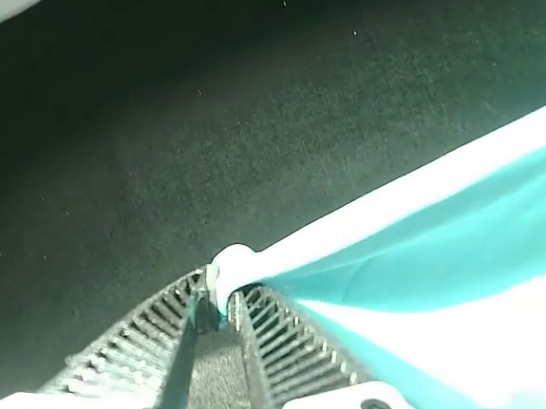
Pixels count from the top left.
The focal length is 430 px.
(1) Which one is deeper in the image, the surface at (x=316, y=175) or the surface at (x=182, y=330)?
Solution: the surface at (x=316, y=175)
(2) How far off is the surface at (x=139, y=267) from whoever took this picture? No need to be exact.
Solution: 25 cm
(3) Checking: how far is the surface at (x=253, y=107) from the surface at (x=139, y=267)? No need to be exact.
Solution: 11 cm
